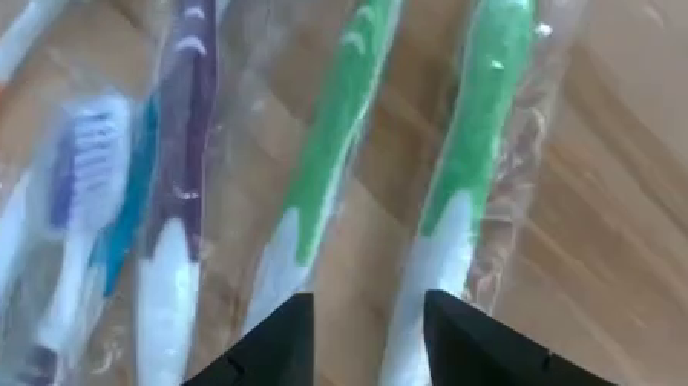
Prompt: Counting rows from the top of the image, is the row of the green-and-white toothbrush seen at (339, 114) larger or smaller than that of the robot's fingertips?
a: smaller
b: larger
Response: a

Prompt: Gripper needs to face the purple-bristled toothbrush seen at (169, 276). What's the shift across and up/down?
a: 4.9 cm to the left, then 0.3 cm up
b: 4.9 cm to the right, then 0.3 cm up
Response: a

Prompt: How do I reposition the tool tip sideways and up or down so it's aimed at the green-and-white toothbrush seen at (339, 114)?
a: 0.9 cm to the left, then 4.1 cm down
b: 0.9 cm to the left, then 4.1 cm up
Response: b

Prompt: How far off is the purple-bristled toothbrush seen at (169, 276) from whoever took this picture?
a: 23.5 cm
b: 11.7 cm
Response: b

